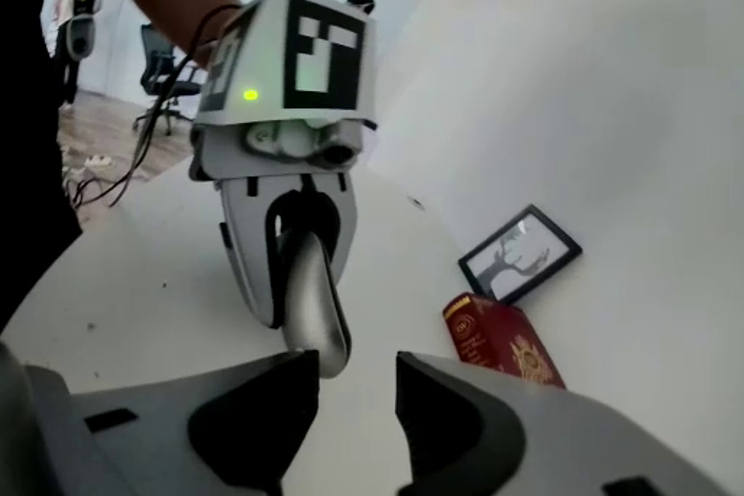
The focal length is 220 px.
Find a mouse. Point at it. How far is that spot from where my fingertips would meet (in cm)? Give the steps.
Where the fingertips would meet: pixel (347, 351), depth ≈ 10.7 cm
Mouse: pixel (309, 289), depth ≈ 13.1 cm
Forward = object depth − fingertip depth = 13.1 − 10.7 = 2.4 cm
Right of the fingertips ≈ -2.5 cm
Down from the fingertips ≈ -2.8 cm
Distance = √(forward² + right² + down²) = √(2.4² + (-2.5)² + (-2.8)²) = 4.5 cm
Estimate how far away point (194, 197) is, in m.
0.22
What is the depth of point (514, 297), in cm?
33.3
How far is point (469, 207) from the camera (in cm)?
56.3
